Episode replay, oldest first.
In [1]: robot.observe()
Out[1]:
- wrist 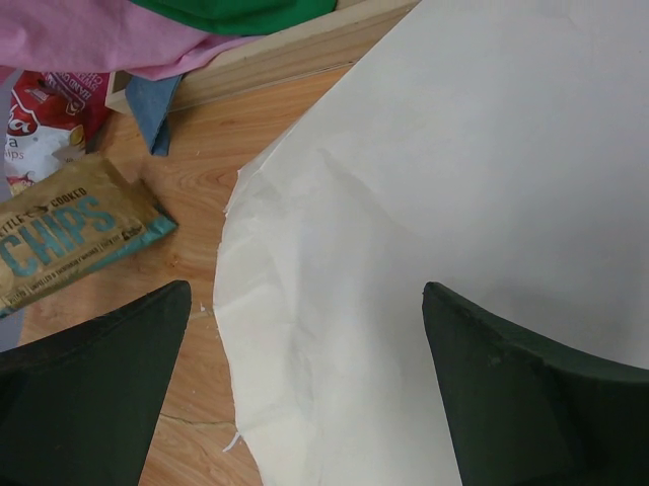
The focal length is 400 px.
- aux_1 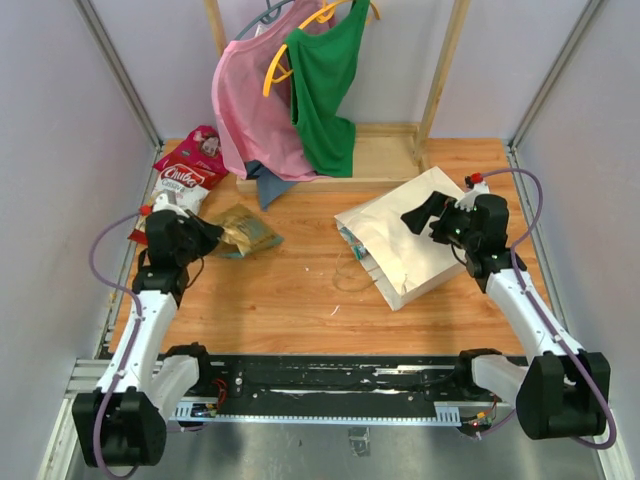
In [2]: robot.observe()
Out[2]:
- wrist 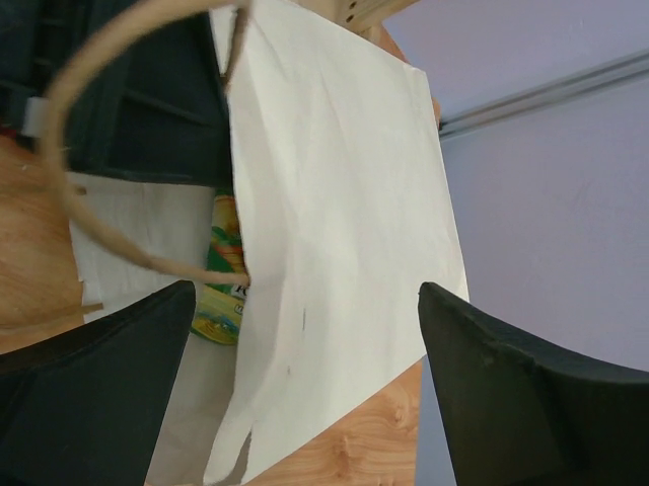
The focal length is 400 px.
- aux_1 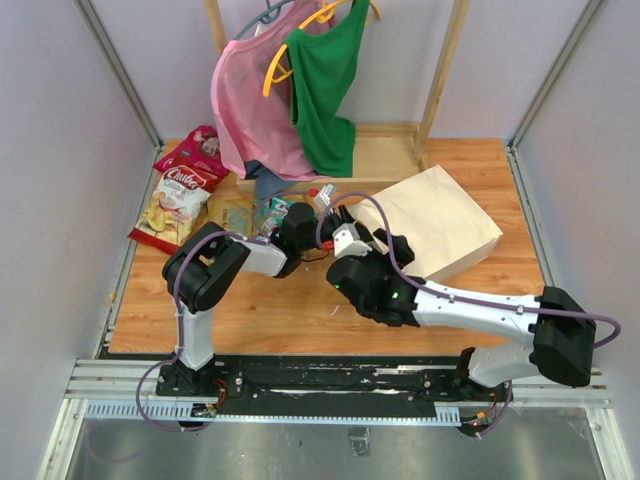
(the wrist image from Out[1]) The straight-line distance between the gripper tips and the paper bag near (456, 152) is 9.7 centimeters.
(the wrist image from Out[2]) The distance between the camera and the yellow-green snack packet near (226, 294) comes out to 28.4 centimeters.
